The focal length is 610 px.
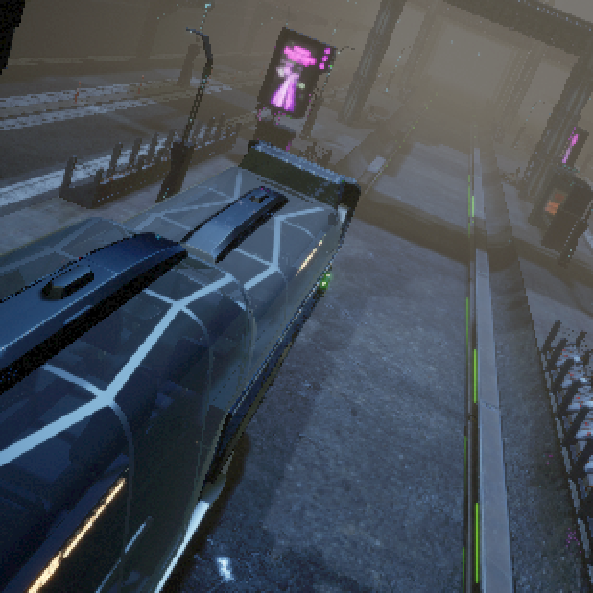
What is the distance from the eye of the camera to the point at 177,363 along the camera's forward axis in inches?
325

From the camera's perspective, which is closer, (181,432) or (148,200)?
(181,432)

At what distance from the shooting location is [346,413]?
1590cm

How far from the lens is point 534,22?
34.5 metres

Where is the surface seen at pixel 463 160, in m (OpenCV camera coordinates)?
(14.56, -11.87, 50.85)

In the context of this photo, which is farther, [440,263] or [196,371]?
[440,263]

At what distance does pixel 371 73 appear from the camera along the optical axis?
129 feet

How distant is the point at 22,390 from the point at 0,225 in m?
10.8

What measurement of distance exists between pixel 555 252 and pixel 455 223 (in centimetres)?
556

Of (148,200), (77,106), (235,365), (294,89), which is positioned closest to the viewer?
(235,365)

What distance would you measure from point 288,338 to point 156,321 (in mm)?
2142

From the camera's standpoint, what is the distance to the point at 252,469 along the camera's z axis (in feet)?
44.2

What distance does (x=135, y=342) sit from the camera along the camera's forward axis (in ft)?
30.7

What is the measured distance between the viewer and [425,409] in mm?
17082

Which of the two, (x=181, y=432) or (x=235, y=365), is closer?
(x=181, y=432)

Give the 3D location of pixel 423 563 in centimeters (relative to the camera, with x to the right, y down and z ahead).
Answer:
(253, 496, 1276)

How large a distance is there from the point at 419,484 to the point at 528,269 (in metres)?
15.5

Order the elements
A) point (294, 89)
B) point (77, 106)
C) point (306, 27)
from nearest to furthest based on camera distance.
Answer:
point (294, 89) → point (77, 106) → point (306, 27)

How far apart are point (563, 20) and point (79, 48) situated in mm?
28120

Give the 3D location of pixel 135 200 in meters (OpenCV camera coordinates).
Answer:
(-4.88, -3.12, 19.65)

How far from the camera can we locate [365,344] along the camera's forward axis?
1898 centimetres

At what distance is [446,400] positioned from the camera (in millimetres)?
17803

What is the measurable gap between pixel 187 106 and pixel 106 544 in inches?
1111
